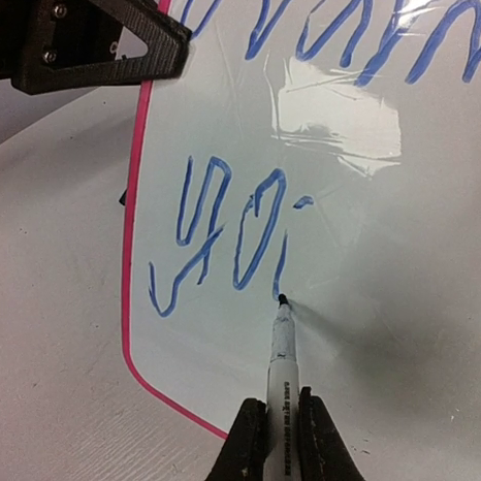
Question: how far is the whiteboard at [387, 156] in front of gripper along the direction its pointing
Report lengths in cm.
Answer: 4.8 centimeters.

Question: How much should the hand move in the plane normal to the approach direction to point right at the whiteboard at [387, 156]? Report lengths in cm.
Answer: Right by 3.3 centimeters, then up by 6.1 centimeters.

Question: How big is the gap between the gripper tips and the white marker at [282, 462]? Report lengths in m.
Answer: 0.022 meters.

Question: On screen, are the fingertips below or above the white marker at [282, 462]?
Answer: Above.

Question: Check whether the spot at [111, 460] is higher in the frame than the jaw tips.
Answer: No.

